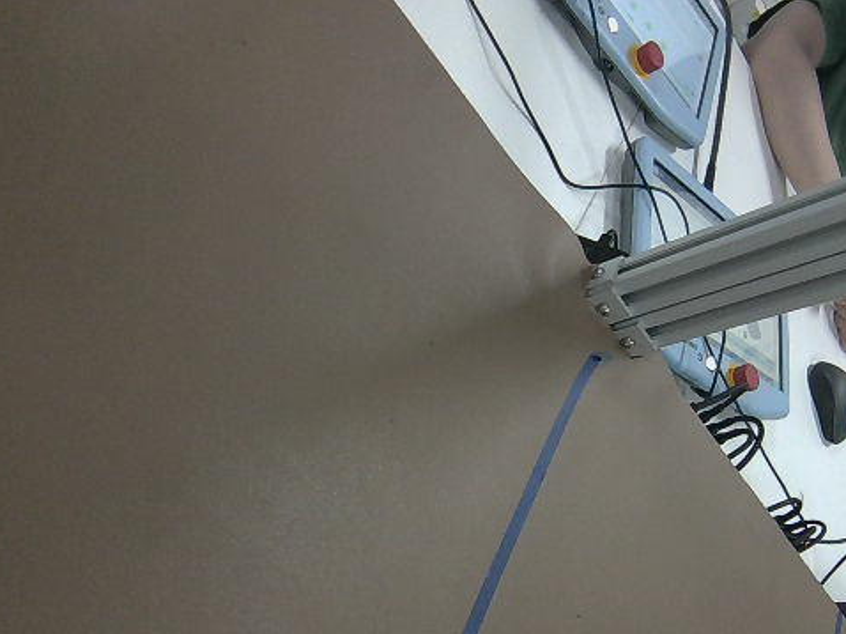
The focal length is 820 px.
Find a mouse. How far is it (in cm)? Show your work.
Pixel: (832, 386)
Opposite edges: (824, 362), (845, 437)
Apparent span = sqrt((845 - 824)^2 + (437 - 362)^2) = 78 px
Actual span ≈ 10.2 cm
Distance = focal length * actual span / apparent span = 820 * 10.2 / 78 = 107.2 cm
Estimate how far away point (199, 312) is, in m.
0.36
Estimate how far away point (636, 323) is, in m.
0.56
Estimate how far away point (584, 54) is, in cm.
81.5
